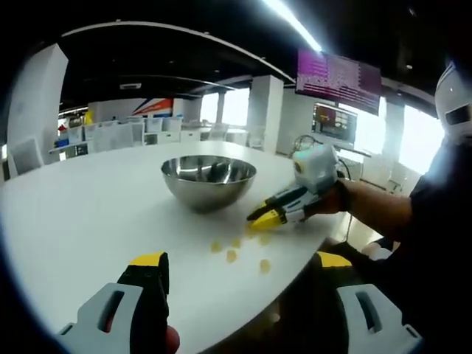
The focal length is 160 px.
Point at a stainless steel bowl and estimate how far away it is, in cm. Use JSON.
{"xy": [203, 177], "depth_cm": 35.7}
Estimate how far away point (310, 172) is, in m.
0.239
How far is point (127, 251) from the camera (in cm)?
16.9
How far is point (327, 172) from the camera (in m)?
0.231
